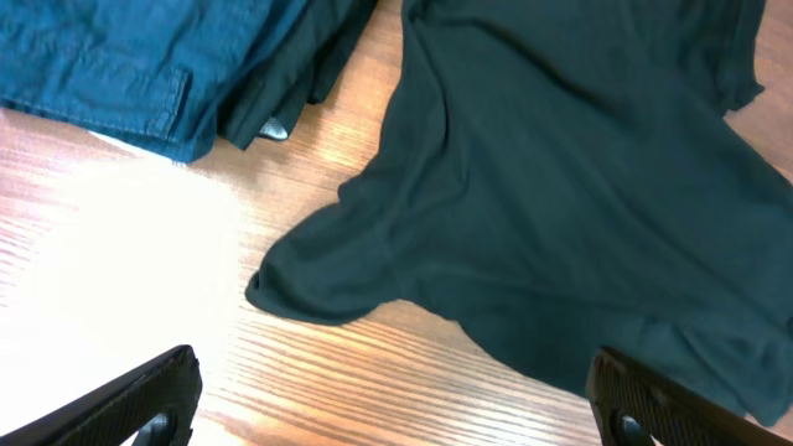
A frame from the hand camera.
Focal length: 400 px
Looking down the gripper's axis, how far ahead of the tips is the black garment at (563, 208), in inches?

Looking down the gripper's axis, the fingertips are behind the black garment at (563, 208) by 10.8 inches.

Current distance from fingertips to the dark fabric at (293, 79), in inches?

The gap from the gripper tips to the dark fabric at (293, 79) is around 9.8 inches.

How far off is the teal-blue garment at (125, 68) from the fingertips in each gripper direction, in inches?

Reaching the teal-blue garment at (125, 68) means the fingers travel 6.4 inches left, 2.0 inches up and 7.2 inches forward.

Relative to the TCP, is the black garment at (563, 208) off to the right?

Yes

